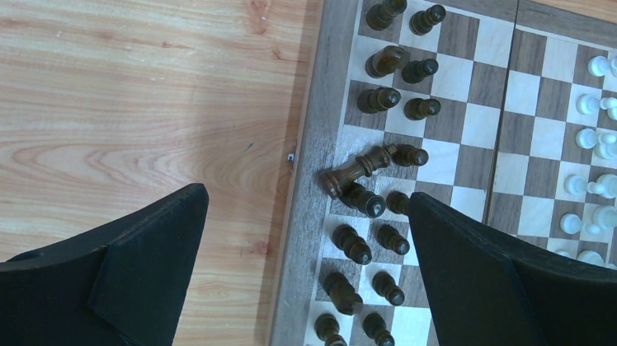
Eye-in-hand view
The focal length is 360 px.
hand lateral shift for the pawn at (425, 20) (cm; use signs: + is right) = +7.5
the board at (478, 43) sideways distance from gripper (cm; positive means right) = +12.3
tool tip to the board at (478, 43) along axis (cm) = 14.5
